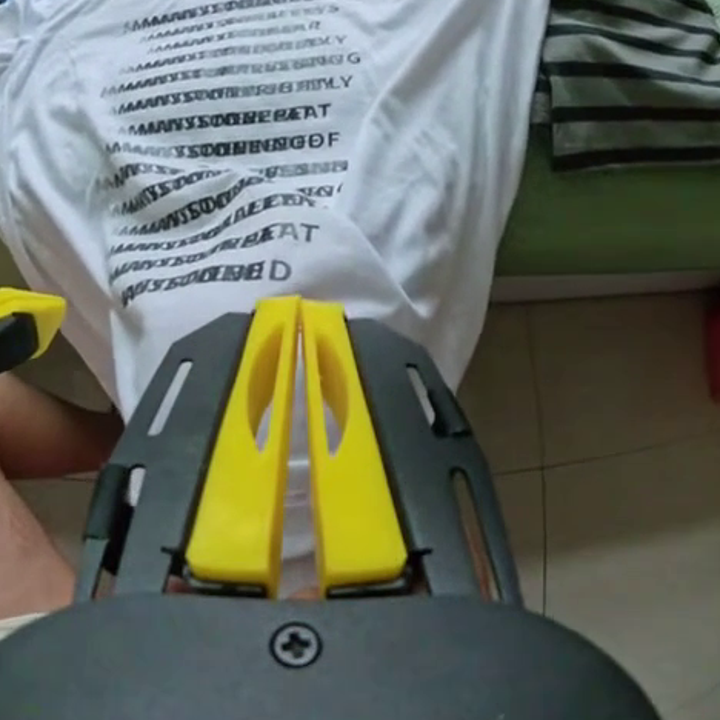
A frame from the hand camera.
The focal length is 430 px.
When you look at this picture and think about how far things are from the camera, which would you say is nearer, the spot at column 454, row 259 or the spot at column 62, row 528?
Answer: The spot at column 454, row 259
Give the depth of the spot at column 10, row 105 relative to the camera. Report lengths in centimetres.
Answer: 30.9 cm
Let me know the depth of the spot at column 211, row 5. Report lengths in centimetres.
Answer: 33.2 cm
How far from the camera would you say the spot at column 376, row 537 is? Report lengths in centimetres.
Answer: 6.7 cm
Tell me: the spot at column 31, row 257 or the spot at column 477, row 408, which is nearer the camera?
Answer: The spot at column 31, row 257
